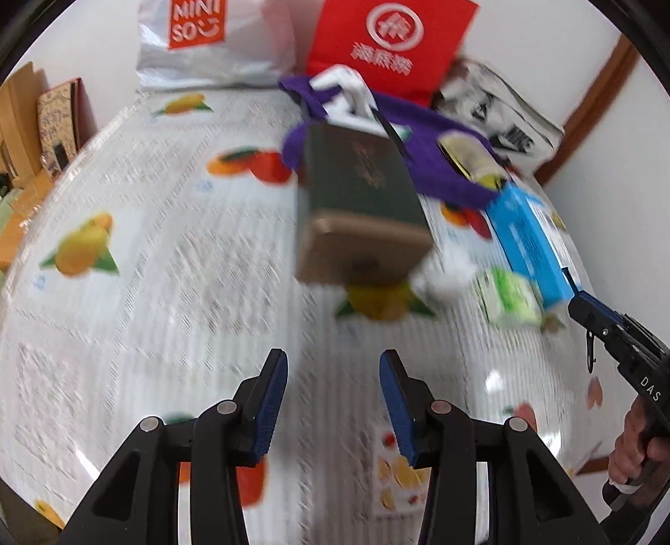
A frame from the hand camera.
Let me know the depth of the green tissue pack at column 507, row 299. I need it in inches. 8.2 in
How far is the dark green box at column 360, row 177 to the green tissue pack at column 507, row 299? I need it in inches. 6.7 in
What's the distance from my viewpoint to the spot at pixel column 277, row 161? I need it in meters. 0.244 m
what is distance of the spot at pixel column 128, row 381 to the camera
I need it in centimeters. 11.4 cm
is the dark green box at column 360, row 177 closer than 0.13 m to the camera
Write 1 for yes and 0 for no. 0
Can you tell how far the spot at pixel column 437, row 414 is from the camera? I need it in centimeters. 6.9 cm
